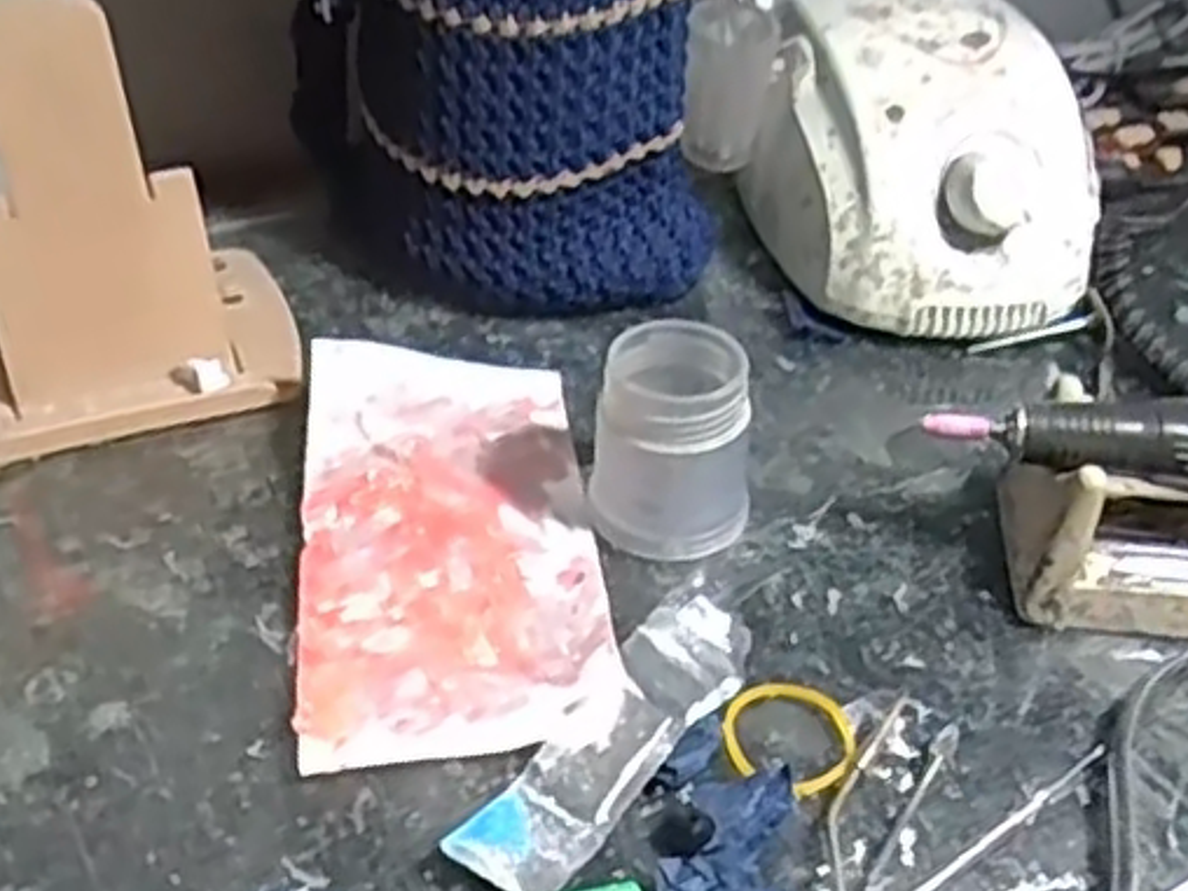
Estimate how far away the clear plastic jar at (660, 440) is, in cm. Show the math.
Edge pixels: (669, 319), (669, 561)
Physical span ≈ 6.5 cm
Span in pixels = 561 - 319 = 242 px
Focal length ≈ 1340 px
Depth = focal length × physical span / span in pixels = 1340 × 6.5 / 242 = 36.0 cm
